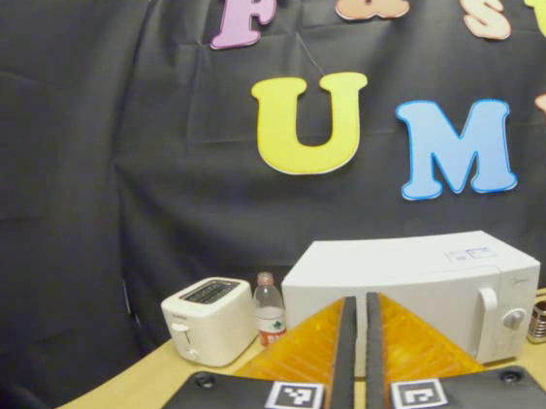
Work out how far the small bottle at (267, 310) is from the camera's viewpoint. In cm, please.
Roughly 65.0cm.
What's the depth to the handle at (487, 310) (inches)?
Roughly 15.0in.
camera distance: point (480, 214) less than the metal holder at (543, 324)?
No.
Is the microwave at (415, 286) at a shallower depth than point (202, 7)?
Yes.
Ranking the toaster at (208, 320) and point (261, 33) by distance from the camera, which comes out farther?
Point (261, 33).
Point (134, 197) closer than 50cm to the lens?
No.
